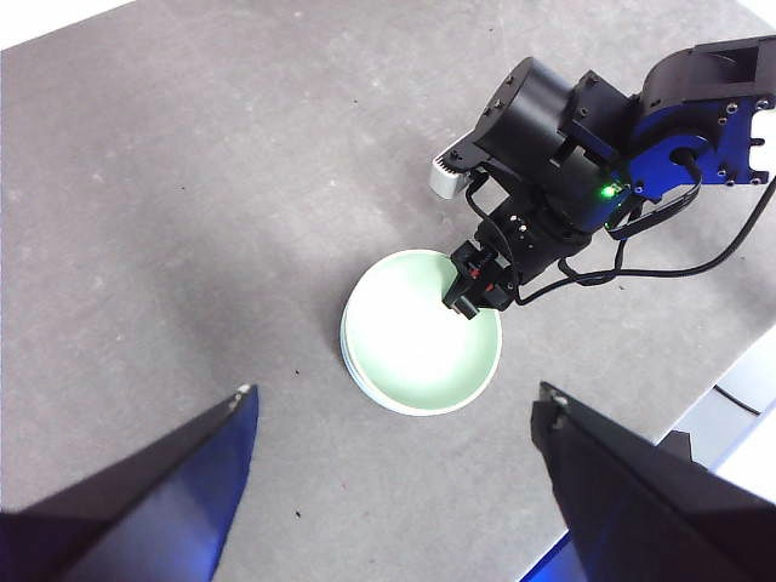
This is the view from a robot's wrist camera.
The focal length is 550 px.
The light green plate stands 8 centimeters high.
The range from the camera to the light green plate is 49 centimeters.
